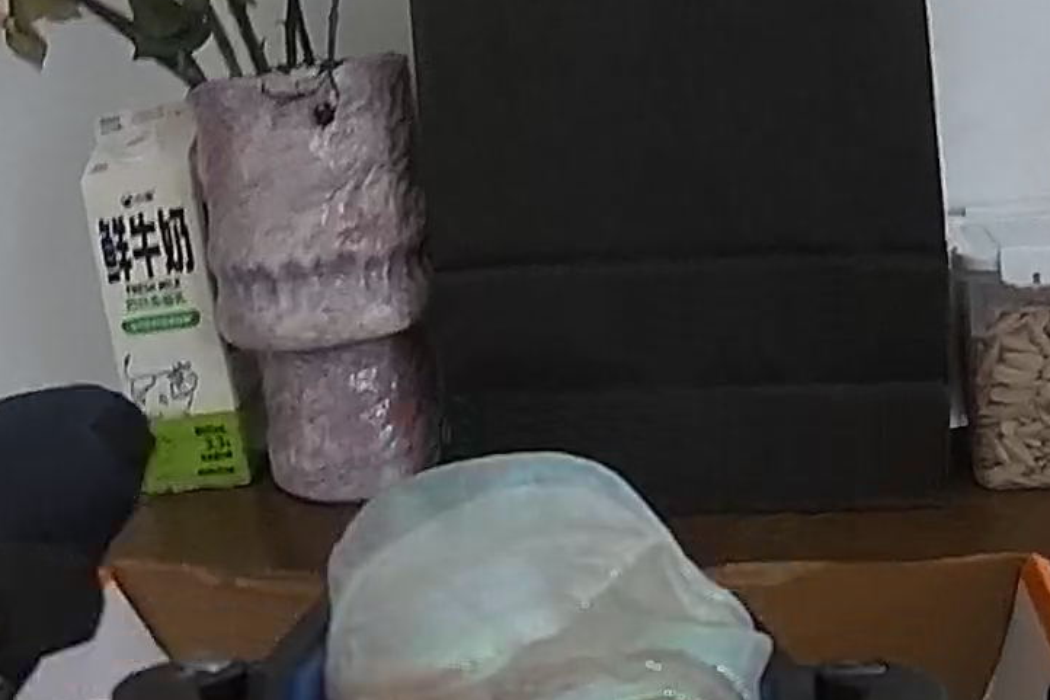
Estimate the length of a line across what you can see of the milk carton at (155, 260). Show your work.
Physical size ≈ 23.2 cm
Endpoints: (130, 111), (193, 487)
Size in pixels = √((193 - 130)² + (487 - 111)²) = 381 px
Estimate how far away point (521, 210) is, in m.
0.525
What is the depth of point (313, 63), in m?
0.530
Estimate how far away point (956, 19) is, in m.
0.536
